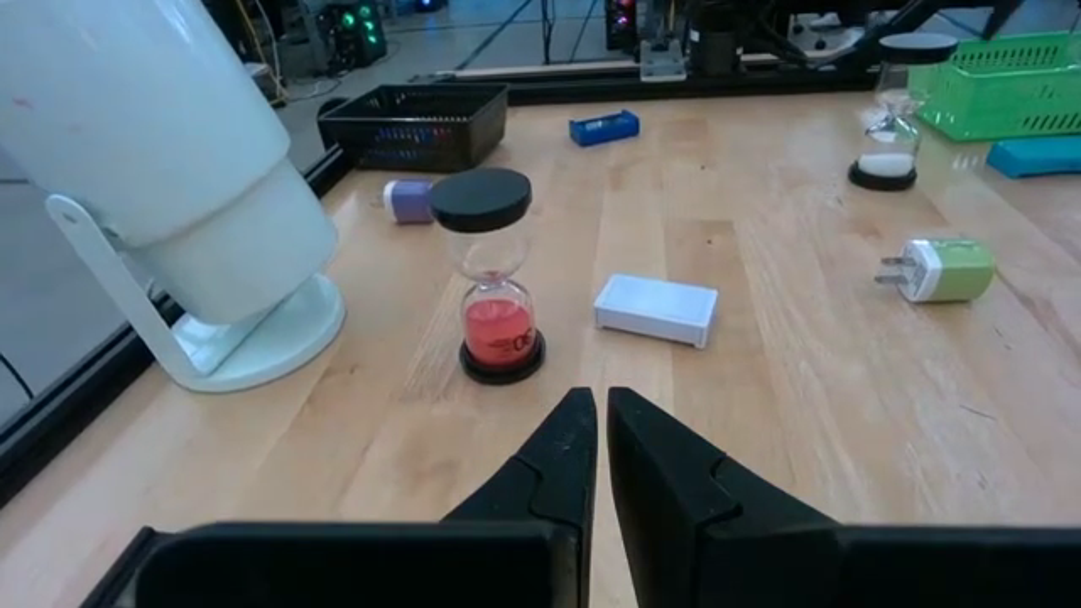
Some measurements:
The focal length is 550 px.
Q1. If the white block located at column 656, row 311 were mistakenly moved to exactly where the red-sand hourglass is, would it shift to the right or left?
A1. Left

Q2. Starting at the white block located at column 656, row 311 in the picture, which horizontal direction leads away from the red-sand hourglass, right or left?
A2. Right

